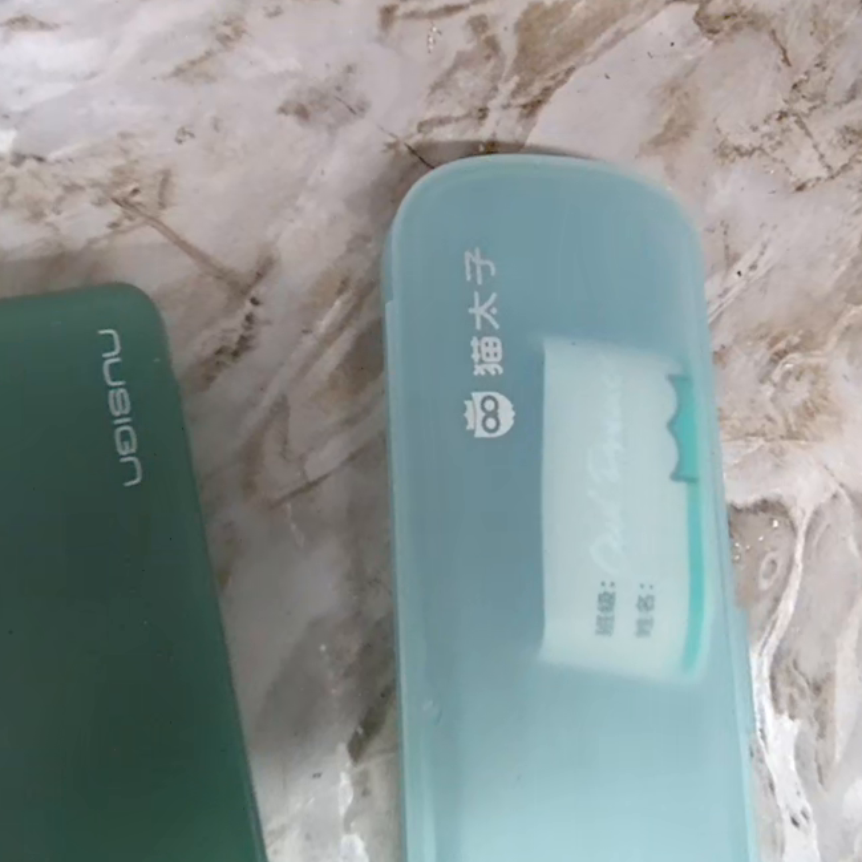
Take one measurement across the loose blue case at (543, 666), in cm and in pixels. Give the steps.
Physical size ≈ 7.6 cm
Opposite edges: (399, 671), (747, 659)
Size in pixels = sqrt((747 - 399)^2 + (671 - 659)^2) = 348 px
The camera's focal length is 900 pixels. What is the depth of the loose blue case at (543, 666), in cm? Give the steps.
Depth = focal length * physical size / size in pixels = 900 * 7.6 / 348 = 19.7 cm
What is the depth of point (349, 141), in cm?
20.6
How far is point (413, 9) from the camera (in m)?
0.216
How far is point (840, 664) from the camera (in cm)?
21.9
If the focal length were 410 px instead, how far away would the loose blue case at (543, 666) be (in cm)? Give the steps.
Depth = focal length * physical size / size in pixels = 410 * 7.6 / 348 = 9.0 cm
